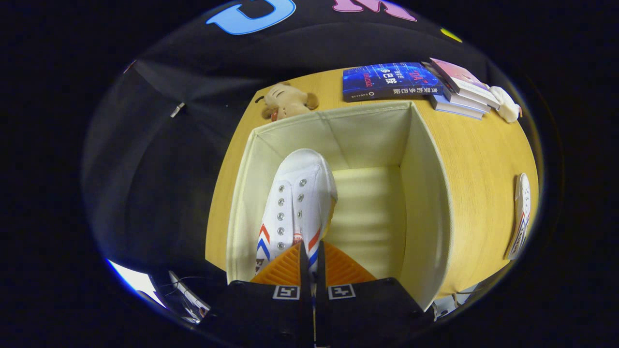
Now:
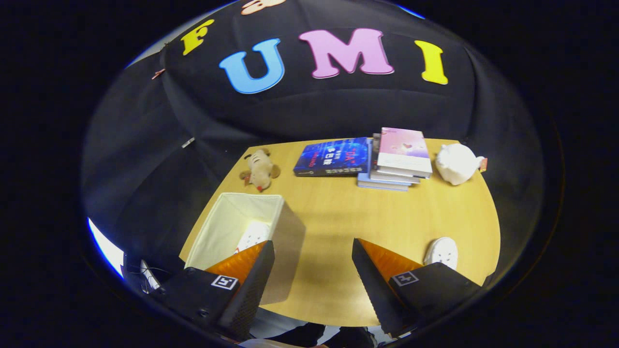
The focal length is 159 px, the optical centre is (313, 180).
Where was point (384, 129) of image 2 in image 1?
[433, 59]
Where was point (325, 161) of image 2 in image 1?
[387, 80]
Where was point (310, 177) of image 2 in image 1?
[368, 101]
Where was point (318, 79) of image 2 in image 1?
[341, 12]
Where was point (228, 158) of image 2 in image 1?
[231, 112]
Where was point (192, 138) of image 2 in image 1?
[181, 103]
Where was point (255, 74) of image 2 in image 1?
[256, 15]
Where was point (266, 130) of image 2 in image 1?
[277, 67]
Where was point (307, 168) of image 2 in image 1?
[365, 88]
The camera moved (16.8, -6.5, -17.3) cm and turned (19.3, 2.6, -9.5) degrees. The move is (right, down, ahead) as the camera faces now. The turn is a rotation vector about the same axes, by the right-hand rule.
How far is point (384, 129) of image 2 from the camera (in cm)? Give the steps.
In image 1: (433, 59)
Lens distortion: too large to triangulate
Depth ≈ 56.0 cm
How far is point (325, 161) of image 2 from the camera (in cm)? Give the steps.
In image 1: (387, 80)
Lens distortion: too large to triangulate
Depth ≈ 54.6 cm
